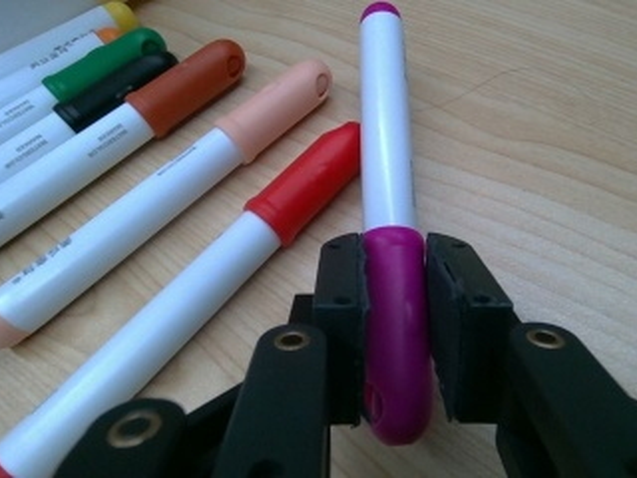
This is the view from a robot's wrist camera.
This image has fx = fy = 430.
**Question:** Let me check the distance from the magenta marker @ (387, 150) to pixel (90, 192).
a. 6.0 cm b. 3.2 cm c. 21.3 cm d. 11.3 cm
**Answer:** d

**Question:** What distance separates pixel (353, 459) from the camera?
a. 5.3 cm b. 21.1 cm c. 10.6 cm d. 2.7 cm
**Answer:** c

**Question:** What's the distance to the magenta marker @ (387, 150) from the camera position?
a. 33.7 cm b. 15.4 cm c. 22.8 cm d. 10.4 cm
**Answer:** d

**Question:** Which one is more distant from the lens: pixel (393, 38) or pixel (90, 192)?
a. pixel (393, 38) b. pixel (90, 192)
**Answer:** b

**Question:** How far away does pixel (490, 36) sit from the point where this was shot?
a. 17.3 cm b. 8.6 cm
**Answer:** a

